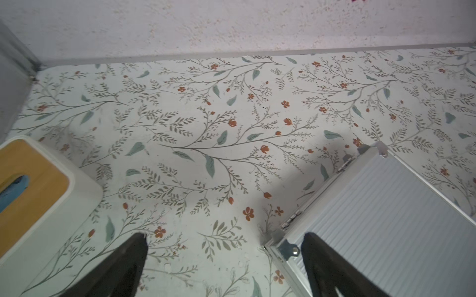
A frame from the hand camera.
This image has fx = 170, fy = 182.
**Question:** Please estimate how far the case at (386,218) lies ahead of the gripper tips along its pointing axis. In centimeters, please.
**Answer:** About 6.5cm, forward only.

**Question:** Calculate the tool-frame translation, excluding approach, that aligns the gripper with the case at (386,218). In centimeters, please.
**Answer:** You'd move 17.1cm to the right and 5.8cm down.

